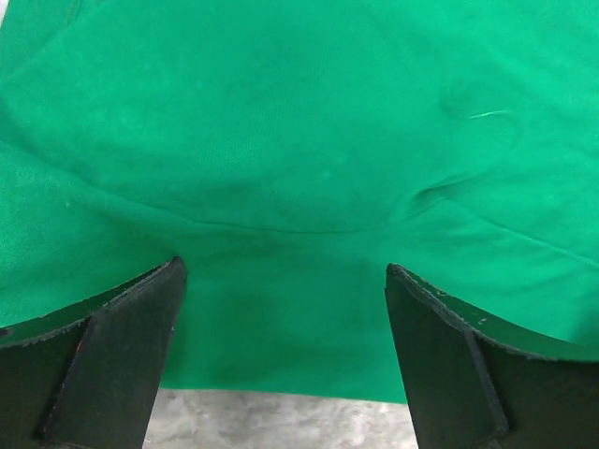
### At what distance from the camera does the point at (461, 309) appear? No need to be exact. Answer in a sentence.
Relative to the camera, the point at (461, 309) sits at a depth of 10 centimetres.

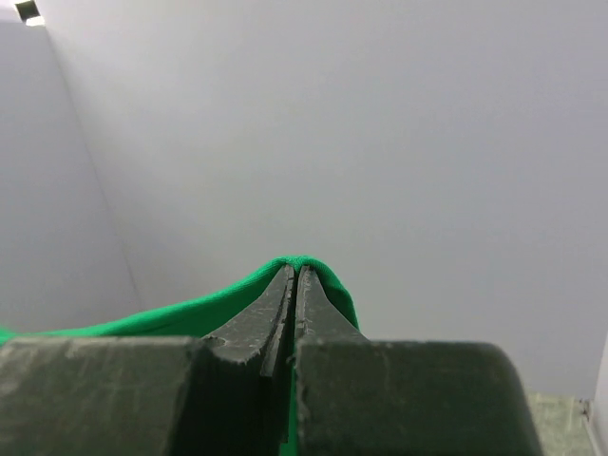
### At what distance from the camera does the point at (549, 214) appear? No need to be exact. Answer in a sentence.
Relative to the camera, the point at (549, 214) sits at a depth of 66 centimetres.

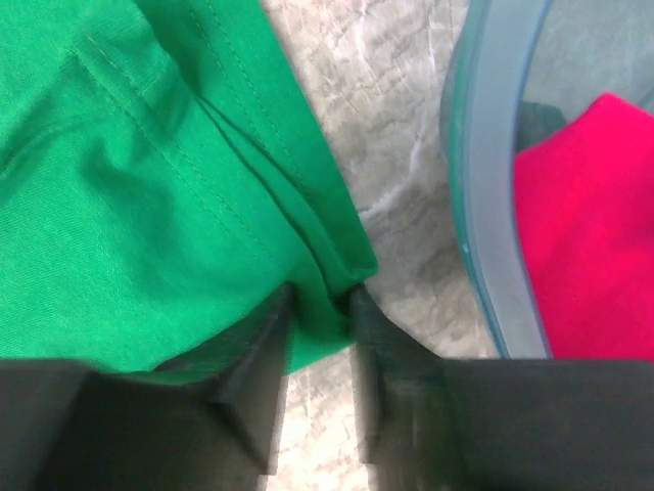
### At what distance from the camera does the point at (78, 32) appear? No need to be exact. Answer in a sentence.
Relative to the camera, the point at (78, 32) sits at a depth of 11 centimetres.

